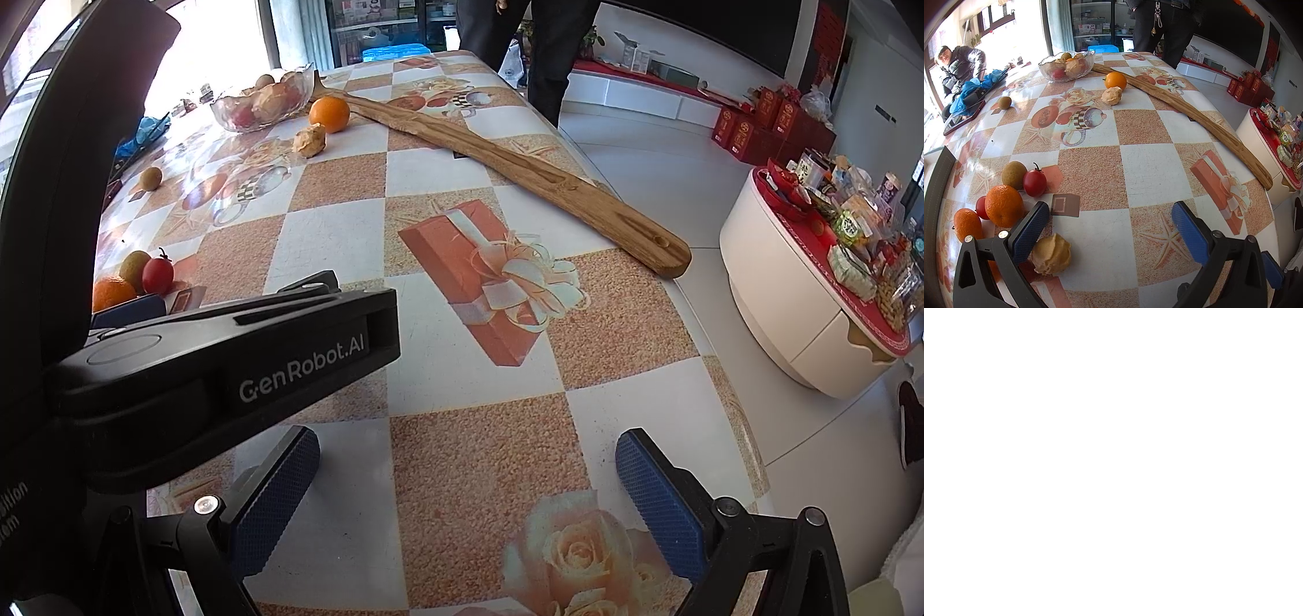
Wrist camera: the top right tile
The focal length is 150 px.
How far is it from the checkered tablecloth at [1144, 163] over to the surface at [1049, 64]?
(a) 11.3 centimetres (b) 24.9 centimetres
b
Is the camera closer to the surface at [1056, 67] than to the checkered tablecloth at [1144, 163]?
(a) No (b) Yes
a
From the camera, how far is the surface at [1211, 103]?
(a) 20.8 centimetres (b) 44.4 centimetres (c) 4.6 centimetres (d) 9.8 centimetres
a
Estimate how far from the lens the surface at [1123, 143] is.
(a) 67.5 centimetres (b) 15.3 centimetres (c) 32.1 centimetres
b
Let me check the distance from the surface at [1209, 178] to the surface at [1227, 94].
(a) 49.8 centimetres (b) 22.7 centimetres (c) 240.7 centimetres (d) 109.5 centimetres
c
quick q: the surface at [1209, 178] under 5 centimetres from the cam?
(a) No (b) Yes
a
